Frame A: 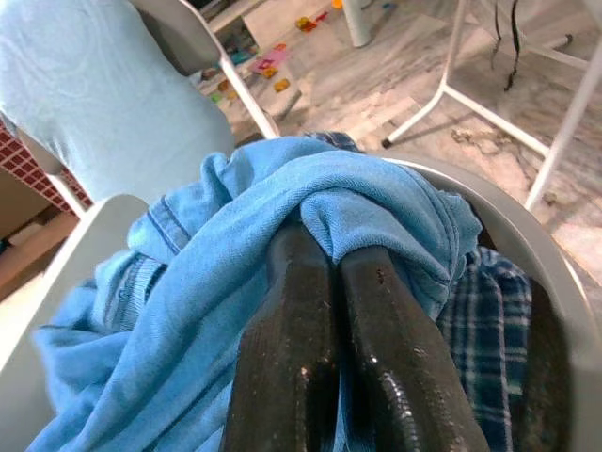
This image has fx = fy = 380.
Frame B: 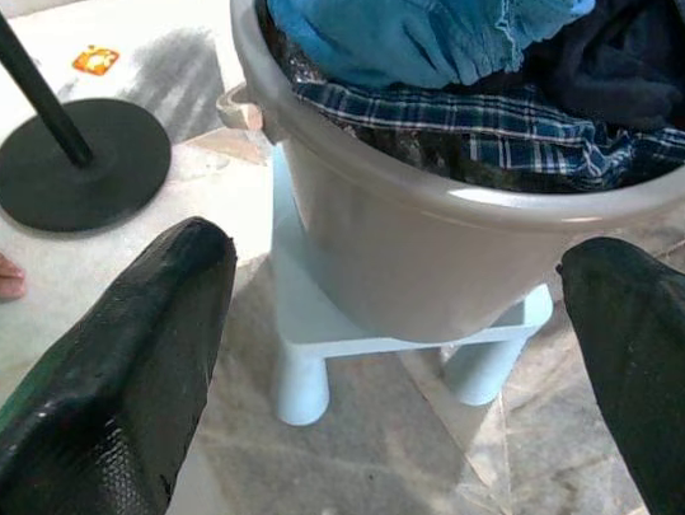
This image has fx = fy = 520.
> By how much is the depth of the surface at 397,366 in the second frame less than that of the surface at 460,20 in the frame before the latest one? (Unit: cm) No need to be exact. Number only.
14
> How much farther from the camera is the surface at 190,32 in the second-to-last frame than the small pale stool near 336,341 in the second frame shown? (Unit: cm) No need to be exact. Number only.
16
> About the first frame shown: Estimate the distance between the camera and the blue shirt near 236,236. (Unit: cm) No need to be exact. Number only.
10
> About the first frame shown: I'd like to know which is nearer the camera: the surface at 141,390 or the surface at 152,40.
surface at 141,390
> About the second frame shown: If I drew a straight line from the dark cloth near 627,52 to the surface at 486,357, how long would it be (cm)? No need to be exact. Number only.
45
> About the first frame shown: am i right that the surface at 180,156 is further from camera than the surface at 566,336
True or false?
true
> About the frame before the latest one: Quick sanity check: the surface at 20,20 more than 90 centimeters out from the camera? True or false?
false
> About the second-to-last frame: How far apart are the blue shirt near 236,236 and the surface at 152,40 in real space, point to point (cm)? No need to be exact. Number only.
67
